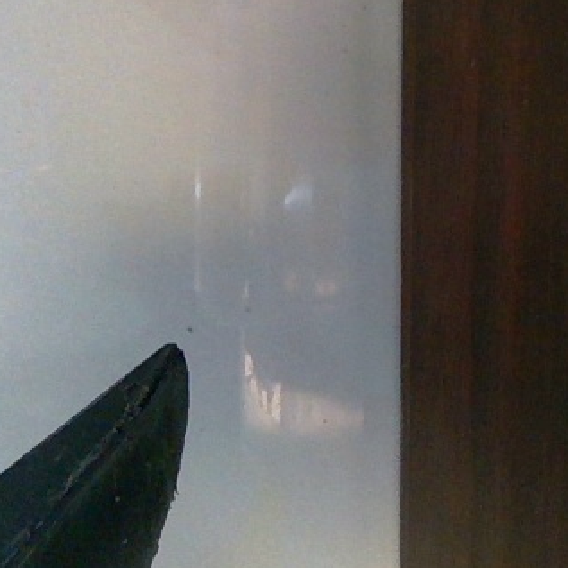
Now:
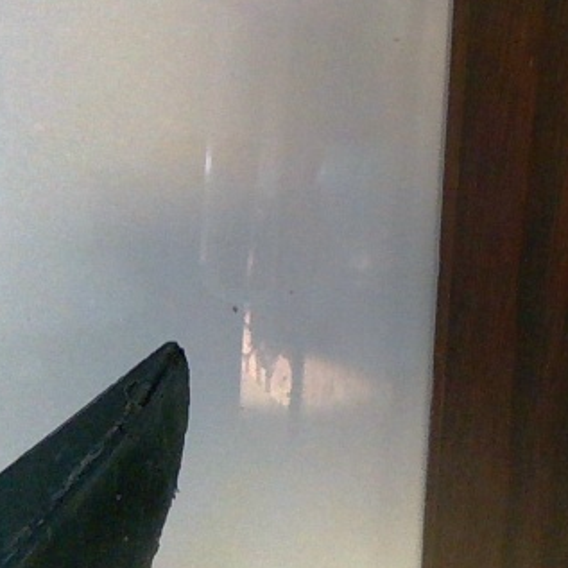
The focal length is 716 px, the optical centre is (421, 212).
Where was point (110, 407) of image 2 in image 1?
on the gripper
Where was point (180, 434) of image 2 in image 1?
on the gripper
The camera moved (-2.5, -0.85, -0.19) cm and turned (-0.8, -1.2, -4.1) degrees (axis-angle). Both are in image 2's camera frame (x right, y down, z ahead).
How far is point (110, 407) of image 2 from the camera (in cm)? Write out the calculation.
In image 1: it moves with the camera, so can't triangulate
Estimated depth: about 8.5 cm
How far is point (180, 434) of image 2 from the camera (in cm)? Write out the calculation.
In image 1: it moves with the camera, so can't triangulate
Estimated depth: about 10.0 cm
